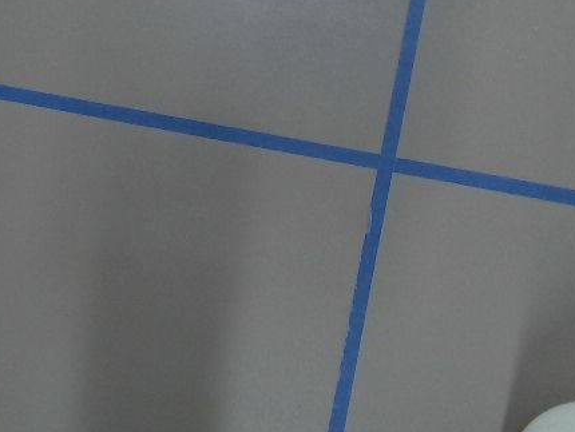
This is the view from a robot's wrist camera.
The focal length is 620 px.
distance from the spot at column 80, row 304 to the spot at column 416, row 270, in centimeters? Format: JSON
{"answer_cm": 22.0}
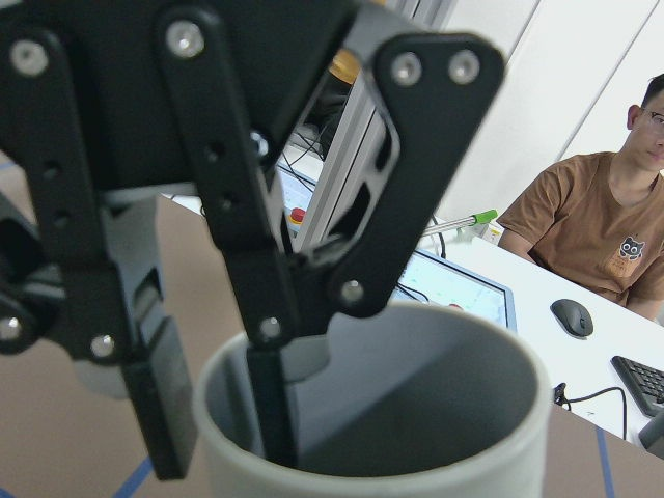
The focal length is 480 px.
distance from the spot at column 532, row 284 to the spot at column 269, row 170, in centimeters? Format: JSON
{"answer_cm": 113.8}
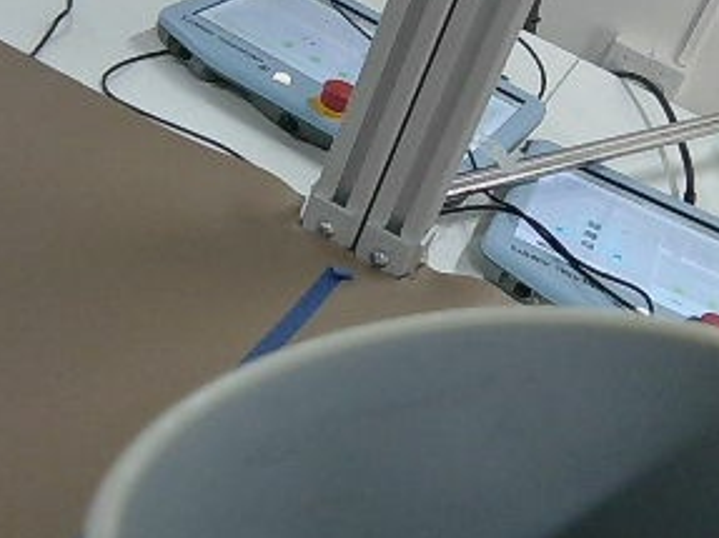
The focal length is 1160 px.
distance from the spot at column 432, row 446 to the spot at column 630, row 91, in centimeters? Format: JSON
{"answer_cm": 114.2}
